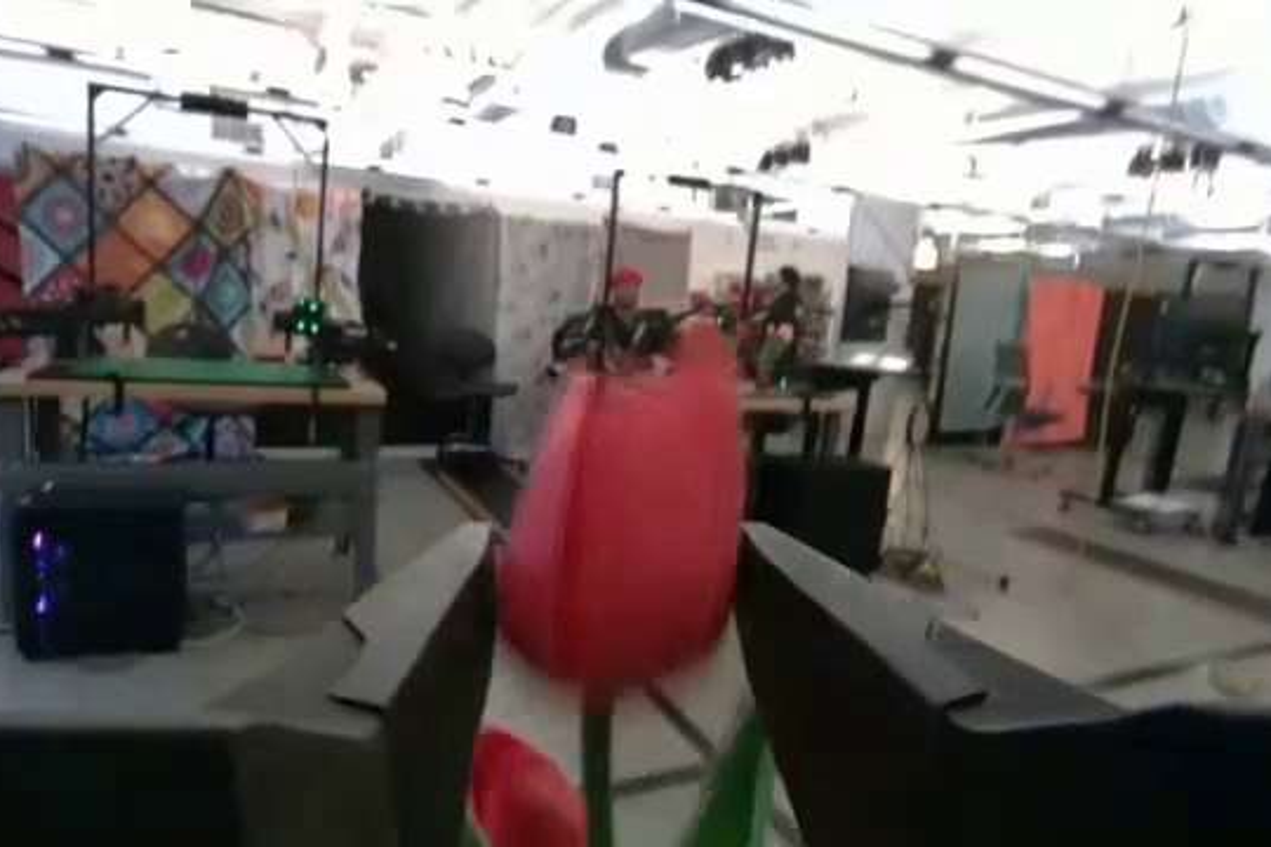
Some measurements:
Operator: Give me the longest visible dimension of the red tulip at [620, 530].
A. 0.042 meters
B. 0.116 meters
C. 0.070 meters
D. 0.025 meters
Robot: A
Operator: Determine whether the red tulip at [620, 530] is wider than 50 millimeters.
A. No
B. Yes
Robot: A
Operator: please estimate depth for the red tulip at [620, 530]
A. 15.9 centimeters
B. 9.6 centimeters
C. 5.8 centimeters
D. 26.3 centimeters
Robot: B
